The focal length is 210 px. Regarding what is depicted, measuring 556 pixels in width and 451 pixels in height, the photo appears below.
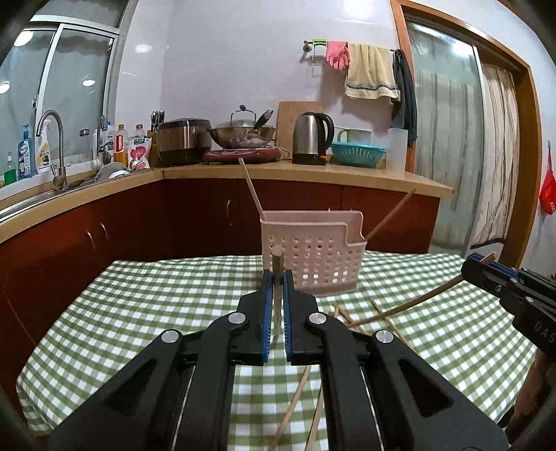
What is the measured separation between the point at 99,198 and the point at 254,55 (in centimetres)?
120.5

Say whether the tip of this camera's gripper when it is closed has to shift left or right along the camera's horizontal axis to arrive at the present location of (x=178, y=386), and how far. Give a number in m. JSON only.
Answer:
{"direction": "left", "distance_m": 0.034}

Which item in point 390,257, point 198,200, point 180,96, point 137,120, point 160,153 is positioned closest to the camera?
point 390,257

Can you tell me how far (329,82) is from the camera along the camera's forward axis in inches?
40.14

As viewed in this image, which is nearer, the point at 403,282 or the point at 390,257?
the point at 403,282

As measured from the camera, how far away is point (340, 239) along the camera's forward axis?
33.8cm

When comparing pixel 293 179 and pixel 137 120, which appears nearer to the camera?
pixel 293 179

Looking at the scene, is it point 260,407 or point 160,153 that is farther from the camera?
point 160,153

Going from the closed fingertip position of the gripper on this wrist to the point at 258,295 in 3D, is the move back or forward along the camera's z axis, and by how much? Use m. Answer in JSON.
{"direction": "back", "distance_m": 0.033}

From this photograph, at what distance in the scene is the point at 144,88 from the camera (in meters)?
1.077

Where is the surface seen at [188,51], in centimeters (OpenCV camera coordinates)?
(-66.8, -128.6, 110.4)

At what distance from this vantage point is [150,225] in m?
0.773

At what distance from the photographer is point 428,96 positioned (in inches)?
42.05

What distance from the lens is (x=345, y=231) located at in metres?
0.334

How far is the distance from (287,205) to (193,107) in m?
1.100

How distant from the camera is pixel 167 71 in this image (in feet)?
3.906

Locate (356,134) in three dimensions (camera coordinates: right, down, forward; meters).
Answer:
(0.372, -0.431, 0.917)

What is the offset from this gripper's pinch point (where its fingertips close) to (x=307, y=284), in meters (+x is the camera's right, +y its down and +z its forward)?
(0.051, 0.072, 0.236)

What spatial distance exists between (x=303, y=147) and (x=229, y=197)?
0.366 m

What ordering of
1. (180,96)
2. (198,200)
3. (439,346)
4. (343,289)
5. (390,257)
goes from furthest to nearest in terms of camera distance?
(180,96)
(198,200)
(390,257)
(343,289)
(439,346)

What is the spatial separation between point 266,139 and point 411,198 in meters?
0.684

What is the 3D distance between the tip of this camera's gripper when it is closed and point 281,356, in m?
0.188

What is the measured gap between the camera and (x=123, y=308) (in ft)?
0.972

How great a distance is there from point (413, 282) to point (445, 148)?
4.587 feet

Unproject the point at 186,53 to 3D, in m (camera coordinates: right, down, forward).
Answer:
(-0.689, -1.275, 1.112)

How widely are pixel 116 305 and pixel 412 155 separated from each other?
1393 mm

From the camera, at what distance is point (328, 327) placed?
0.238 ft
